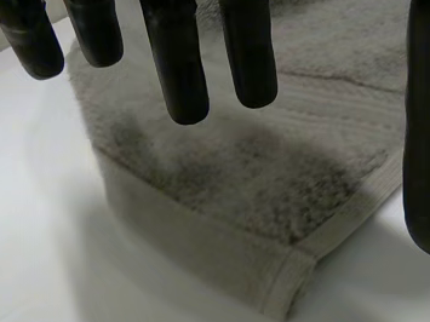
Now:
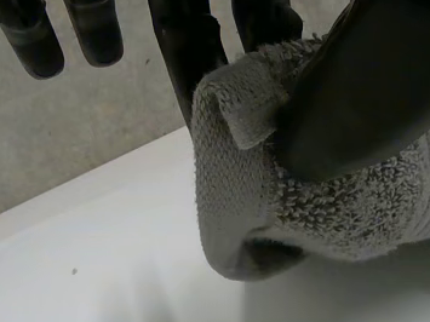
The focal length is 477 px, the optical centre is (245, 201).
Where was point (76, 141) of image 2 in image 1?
out of view
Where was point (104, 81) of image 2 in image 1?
out of view
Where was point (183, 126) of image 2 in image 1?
hidden
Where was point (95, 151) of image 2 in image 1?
out of view
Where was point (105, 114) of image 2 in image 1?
out of view
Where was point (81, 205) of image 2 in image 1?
out of view
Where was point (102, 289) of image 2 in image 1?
out of view
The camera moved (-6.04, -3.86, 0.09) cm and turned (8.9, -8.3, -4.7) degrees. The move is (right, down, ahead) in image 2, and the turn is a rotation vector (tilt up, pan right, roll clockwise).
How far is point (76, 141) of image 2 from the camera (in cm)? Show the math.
In image 1: out of view, so can't triangulate
Estimated depth ≈ 63.5 cm
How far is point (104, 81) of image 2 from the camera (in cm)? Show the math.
In image 1: out of view, so can't triangulate
Estimated depth ≈ 62.2 cm
